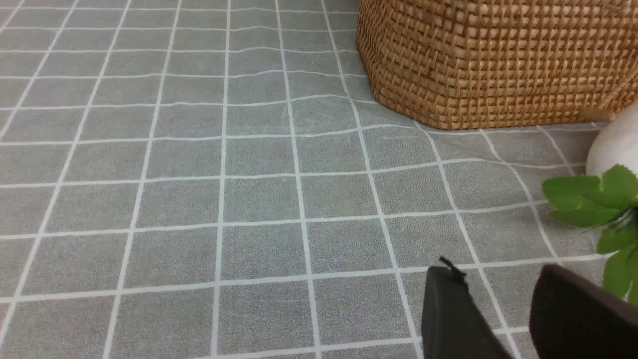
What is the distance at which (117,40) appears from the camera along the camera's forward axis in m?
0.420

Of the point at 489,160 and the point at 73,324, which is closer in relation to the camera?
the point at 73,324

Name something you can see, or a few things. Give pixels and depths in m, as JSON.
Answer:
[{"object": "radish leaves", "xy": [593, 199], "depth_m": 0.258}]

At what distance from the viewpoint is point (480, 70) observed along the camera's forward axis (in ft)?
1.046

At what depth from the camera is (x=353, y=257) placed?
26.7 centimetres

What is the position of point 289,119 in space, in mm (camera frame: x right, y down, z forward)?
(-26, -51, 353)

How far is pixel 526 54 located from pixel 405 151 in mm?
105

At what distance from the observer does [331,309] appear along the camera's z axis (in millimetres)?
243

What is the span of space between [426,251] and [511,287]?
0.165 feet

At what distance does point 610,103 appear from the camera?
35.0 cm

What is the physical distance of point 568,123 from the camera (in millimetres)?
367

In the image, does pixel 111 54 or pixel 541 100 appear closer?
pixel 541 100

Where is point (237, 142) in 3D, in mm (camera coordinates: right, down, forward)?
(-63, -32, 332)

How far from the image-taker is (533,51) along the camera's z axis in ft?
1.028

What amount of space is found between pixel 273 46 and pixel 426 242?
0.255 m

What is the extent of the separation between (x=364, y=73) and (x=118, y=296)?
0.274 metres

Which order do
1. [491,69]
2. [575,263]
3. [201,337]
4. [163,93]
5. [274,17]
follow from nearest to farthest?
[201,337], [575,263], [491,69], [163,93], [274,17]

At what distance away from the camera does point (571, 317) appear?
101 mm
